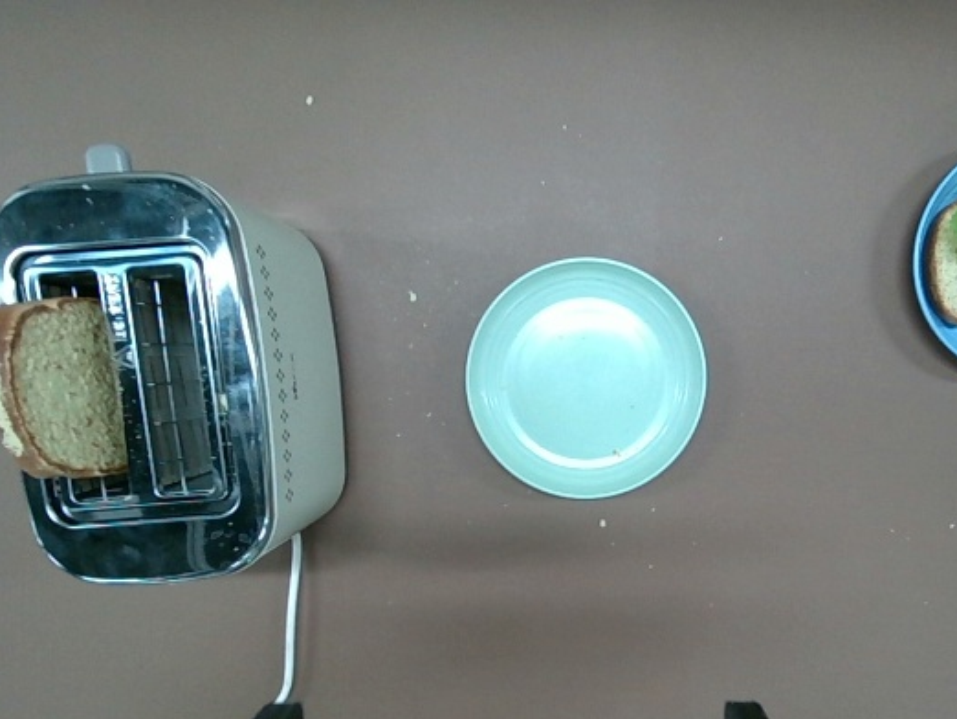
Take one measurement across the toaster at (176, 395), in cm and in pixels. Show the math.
Physical size ≈ 24.3 cm
Opposite edges: (139, 172), (206, 576)
Apparent size = √((206 − 139)² + (576 − 172)²) = 410 px
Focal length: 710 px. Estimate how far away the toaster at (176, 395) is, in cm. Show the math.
Depth = focal length × physical size / apparent size = 710 × 24.3 / 410 = 42.1 cm
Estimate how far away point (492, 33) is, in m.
0.571
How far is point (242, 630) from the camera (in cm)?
63.2
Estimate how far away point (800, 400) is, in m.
0.614
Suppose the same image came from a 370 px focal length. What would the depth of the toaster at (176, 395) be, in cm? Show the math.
Depth = focal length × physical size / apparent size = 370 × 24.3 / 410 = 21.9 cm
